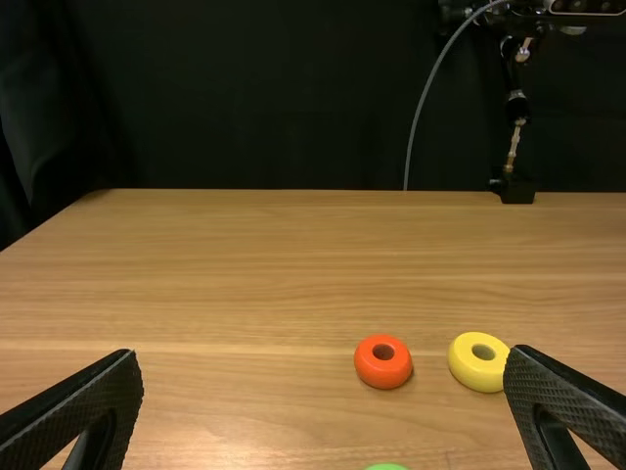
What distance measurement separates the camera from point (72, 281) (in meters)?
0.41

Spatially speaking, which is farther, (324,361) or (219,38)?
(219,38)

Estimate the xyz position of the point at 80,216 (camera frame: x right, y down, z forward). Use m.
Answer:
(-0.341, -0.023, 0.549)

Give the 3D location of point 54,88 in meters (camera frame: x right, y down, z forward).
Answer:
(-0.368, -0.203, 0.531)

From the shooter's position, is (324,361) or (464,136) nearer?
(324,361)

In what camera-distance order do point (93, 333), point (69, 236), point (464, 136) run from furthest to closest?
1. point (464, 136)
2. point (69, 236)
3. point (93, 333)

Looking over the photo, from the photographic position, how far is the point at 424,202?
0.58m

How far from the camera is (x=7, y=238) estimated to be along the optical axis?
1.979ft

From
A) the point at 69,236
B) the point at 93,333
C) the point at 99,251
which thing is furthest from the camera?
the point at 69,236

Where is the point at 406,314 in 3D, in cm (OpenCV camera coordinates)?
(8.4, 7.6, 35.5)

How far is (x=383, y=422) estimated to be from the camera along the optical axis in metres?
0.26

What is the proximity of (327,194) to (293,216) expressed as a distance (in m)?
0.09

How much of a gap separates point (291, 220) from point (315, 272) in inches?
5.14

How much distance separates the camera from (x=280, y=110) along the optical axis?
2.108 feet

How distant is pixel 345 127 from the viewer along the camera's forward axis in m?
0.66

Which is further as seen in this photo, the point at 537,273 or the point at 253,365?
the point at 537,273

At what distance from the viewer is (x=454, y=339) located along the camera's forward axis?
0.33 metres

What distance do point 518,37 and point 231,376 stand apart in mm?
500

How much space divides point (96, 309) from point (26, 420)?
351 millimetres

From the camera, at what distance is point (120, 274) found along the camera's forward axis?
0.42m

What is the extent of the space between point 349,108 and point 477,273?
36.0 centimetres

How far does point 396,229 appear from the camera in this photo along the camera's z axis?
1.657 feet
